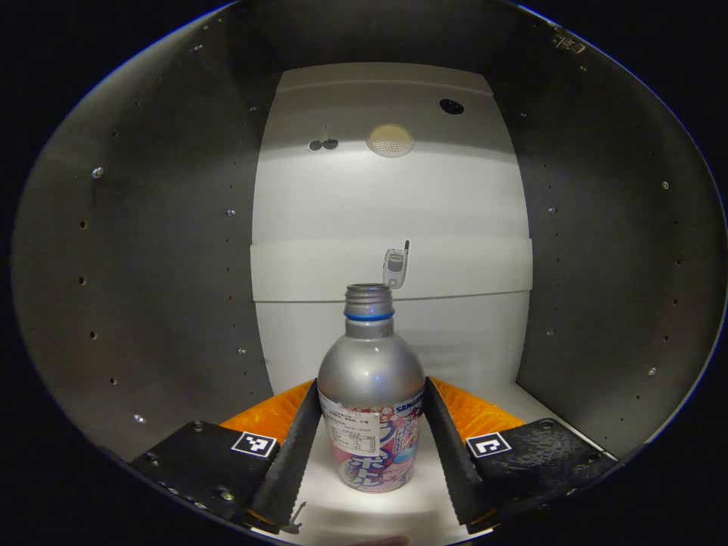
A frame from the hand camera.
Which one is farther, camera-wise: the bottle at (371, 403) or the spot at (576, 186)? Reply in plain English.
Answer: Between the bottle at (371, 403) and the spot at (576, 186), the object deeper in the scene is the spot at (576, 186).
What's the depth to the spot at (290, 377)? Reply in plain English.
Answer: Relative to the camera, the spot at (290, 377) sits at a depth of 27.0 centimetres.
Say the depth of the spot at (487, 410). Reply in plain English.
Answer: In camera coordinates, the spot at (487, 410) has a depth of 8.8 centimetres.
